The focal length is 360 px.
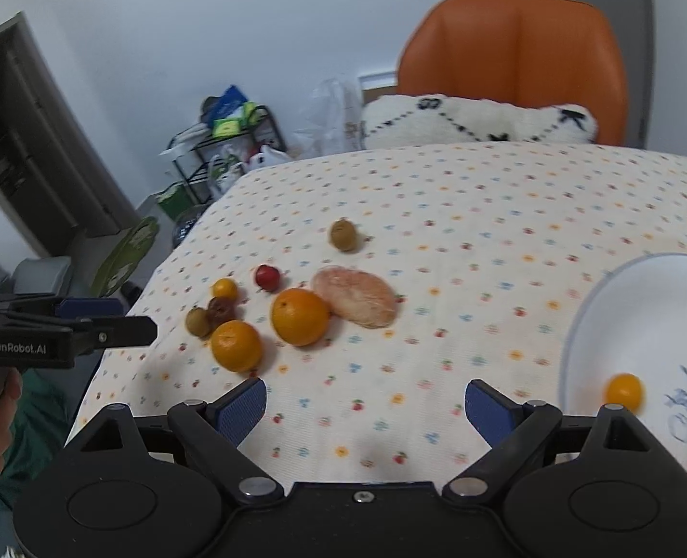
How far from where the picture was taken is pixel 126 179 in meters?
2.271

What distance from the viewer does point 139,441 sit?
2.54 inches

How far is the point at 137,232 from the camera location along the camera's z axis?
2.314 meters

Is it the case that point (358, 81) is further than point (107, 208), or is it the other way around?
point (107, 208)

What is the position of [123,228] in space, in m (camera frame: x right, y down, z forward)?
(-1.800, -0.432, 2.518)

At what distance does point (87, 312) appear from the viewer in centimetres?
21.5

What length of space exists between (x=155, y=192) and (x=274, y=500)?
2847 millimetres

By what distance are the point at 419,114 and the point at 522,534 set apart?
2.258 ft

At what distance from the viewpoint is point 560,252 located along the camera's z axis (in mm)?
245

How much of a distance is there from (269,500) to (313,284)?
0.771ft

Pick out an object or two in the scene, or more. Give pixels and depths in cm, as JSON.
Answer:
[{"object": "white plate", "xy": [653, 316], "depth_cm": 16.7}, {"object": "small yellow fruit", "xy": [624, 389], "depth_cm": 14.1}]

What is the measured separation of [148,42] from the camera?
4.822 feet

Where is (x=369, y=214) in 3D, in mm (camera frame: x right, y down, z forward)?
(25, -64, 349)

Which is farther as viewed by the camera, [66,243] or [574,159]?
[66,243]

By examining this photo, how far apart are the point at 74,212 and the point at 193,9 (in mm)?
2160

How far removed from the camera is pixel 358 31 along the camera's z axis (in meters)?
1.299

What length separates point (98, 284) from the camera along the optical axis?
6.771ft

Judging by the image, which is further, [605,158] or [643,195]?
[605,158]
